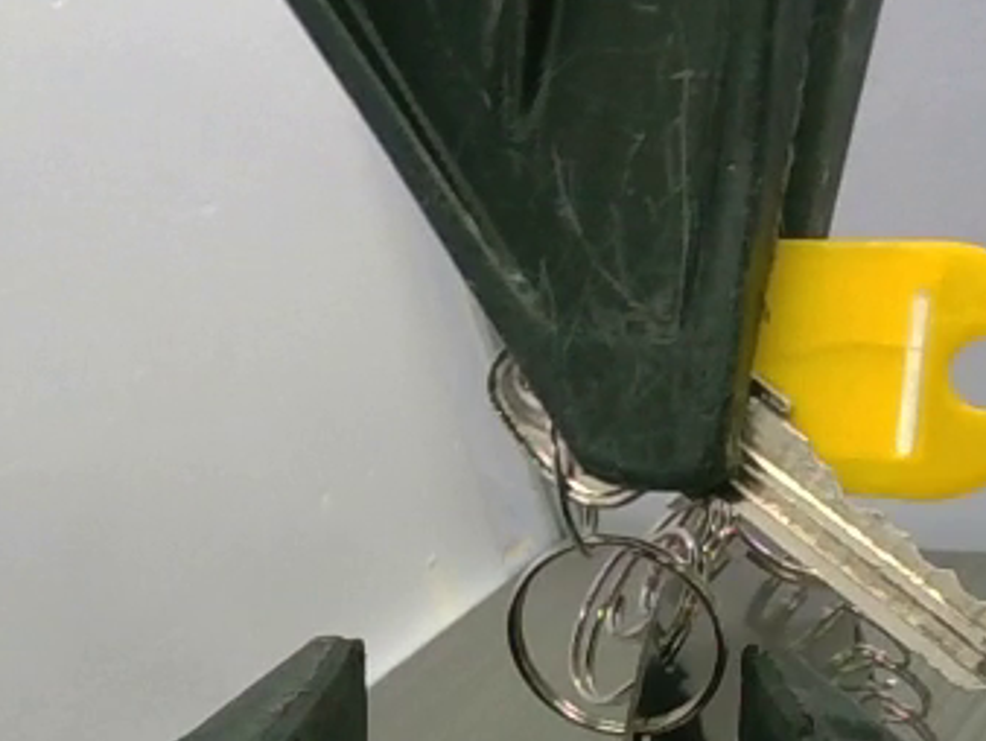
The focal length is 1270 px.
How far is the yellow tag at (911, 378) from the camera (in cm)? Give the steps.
Actual size ≈ 2.1 cm
Opposite edges: (911, 240), (911, 500)
Size in the image = 500 - 240 = 260 px
Depth = focal length × actual size / size in the image = 1270 × 2.1 / 260 = 10.3 cm
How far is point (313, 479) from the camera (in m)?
0.864
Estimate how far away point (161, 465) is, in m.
0.783
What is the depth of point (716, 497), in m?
0.105
